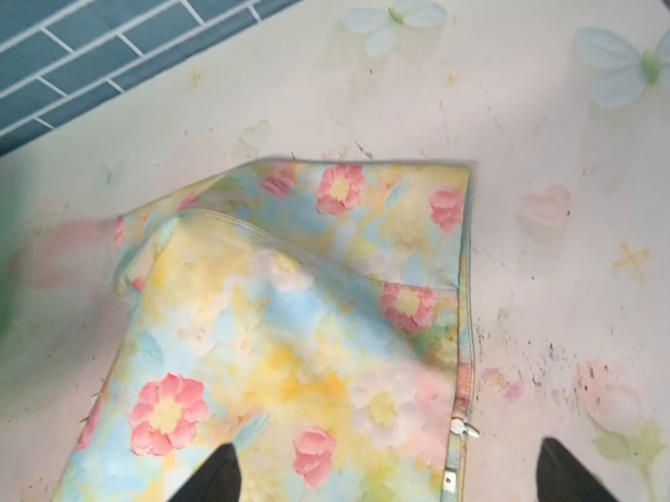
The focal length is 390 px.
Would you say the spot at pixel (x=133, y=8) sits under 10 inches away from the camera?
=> No
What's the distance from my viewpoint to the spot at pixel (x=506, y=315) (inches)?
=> Roughly 10.8 inches
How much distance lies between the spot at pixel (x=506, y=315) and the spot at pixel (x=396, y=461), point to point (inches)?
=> Roughly 4.8 inches
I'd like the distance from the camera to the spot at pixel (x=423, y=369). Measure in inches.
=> Roughly 10.8 inches
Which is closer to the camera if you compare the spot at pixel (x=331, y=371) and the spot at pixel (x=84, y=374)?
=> The spot at pixel (x=331, y=371)
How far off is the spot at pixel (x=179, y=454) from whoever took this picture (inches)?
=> Roughly 10.3 inches
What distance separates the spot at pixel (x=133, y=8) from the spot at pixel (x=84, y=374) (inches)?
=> Roughly 15.0 inches
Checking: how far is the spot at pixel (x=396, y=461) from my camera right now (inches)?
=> Roughly 10.4 inches
